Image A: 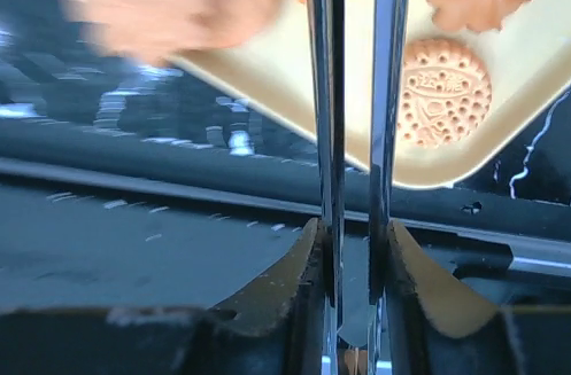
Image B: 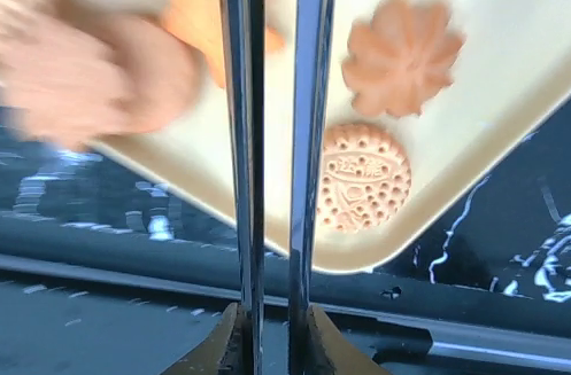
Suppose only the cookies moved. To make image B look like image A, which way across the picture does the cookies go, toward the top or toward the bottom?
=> toward the top
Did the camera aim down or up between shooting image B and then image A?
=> down
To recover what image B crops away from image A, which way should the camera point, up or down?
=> down
